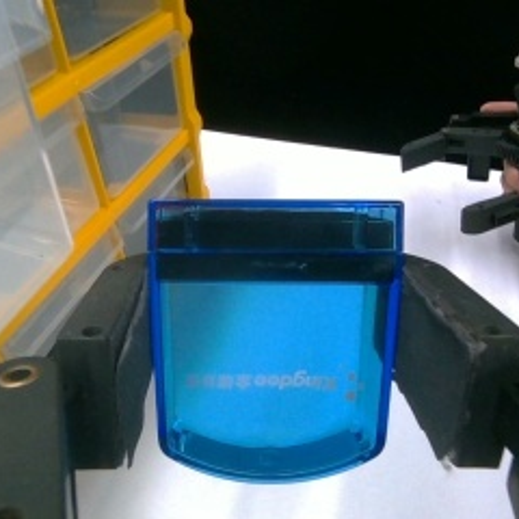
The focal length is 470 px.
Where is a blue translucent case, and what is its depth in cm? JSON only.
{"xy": [273, 277], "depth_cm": 8.6}
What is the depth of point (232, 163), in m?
0.587
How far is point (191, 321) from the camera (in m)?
0.088
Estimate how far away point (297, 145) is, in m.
0.611
